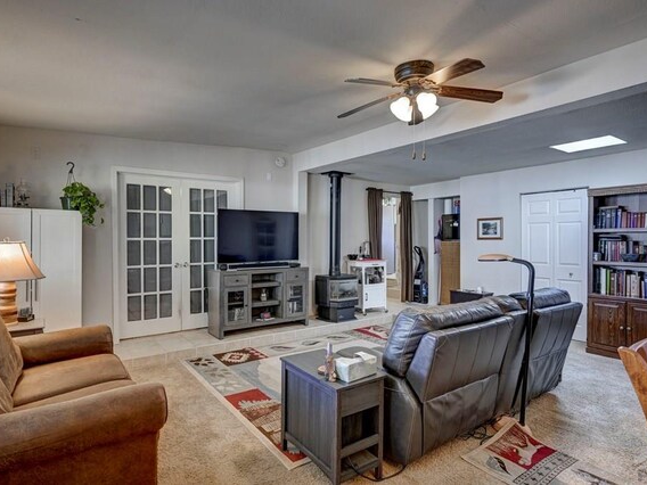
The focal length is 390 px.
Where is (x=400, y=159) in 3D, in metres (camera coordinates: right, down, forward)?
(1.07, -1.15, 5.49)

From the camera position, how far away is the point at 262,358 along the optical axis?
426cm

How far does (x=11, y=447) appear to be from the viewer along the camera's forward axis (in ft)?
4.48

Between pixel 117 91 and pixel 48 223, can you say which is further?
pixel 48 223

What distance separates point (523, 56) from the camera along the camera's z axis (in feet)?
8.51

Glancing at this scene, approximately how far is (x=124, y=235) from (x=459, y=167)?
484 centimetres

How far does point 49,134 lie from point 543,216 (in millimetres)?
6458

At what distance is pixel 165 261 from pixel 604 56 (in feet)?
15.6

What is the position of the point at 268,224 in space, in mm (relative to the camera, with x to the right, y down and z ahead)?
(-756, -241, 5308)

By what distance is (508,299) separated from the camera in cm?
286

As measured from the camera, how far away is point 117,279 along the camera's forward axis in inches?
182

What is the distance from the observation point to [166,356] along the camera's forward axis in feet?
13.6

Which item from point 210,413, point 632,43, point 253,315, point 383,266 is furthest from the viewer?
point 383,266

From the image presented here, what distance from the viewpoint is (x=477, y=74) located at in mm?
2895

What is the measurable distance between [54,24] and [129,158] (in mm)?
2680

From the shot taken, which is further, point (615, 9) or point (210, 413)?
point (210, 413)

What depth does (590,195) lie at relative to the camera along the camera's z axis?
4750 millimetres

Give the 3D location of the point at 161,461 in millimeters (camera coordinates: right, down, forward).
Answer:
(-961, 1296, 2288)

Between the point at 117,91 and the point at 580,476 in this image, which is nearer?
the point at 580,476

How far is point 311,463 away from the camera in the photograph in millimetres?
2259

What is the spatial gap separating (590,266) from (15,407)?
18.2 ft

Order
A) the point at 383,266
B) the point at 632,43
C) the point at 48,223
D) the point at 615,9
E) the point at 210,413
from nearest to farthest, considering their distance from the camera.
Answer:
1. the point at 615,9
2. the point at 632,43
3. the point at 210,413
4. the point at 48,223
5. the point at 383,266

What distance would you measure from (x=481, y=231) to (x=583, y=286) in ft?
5.58
